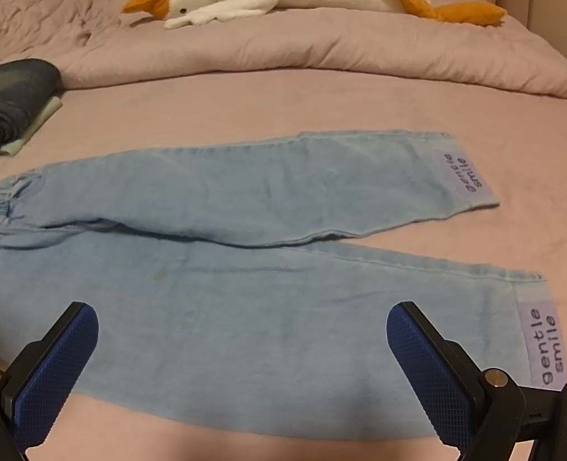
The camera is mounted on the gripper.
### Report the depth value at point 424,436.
Estimated at 0.207 m.

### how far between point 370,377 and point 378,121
Roughly 0.338 m.

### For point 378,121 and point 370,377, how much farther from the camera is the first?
Just about 0.208 m.

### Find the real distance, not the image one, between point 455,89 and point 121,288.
Close to 0.579 m.

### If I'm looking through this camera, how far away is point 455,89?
The camera is 0.510 m from point 455,89.

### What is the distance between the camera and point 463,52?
Roughly 0.509 m.

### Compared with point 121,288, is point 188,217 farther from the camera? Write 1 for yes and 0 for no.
1

